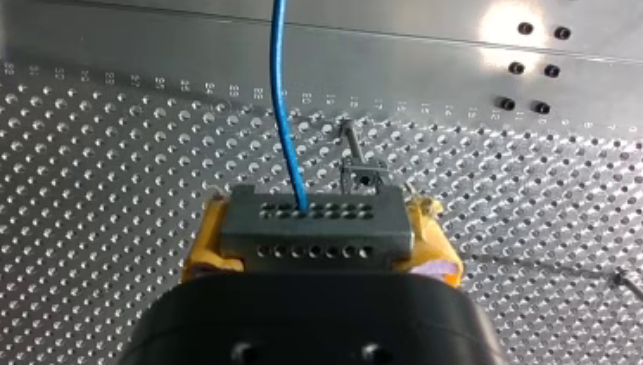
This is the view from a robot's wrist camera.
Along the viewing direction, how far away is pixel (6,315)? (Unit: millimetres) Close to 499 millimetres.
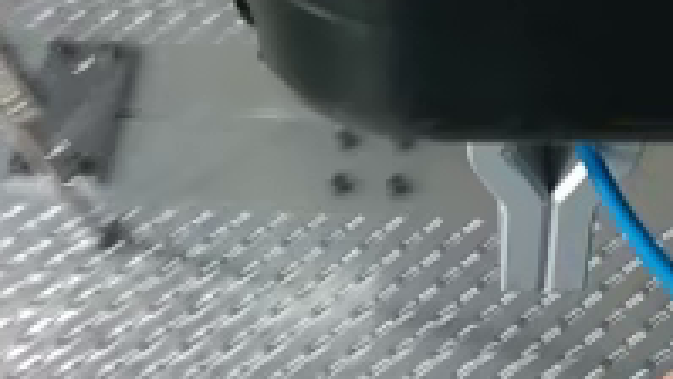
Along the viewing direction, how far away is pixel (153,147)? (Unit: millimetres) Close to 579 millimetres.
